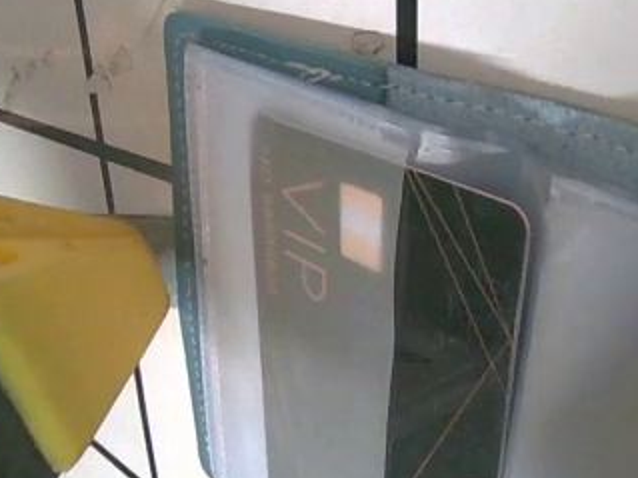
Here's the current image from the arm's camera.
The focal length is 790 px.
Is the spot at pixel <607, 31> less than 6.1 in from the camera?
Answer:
Yes
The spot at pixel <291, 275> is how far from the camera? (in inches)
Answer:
5.0 in
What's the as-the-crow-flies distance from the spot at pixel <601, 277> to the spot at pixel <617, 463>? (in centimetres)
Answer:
2.2 cm
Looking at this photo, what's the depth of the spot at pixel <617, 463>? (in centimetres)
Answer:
8.5 cm
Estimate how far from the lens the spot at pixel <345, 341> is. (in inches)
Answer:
4.7 in
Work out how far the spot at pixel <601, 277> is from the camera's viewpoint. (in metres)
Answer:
0.083 m
